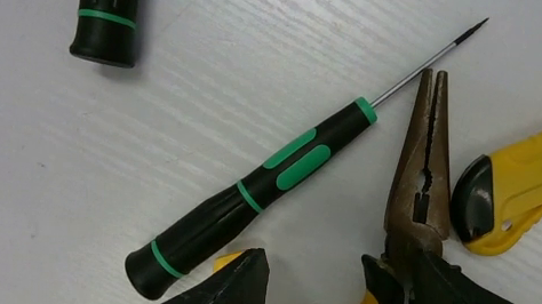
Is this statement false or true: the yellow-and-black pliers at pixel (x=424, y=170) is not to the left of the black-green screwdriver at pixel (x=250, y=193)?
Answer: true
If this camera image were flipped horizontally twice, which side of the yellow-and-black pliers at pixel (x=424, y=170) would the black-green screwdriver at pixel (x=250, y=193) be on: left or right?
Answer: left
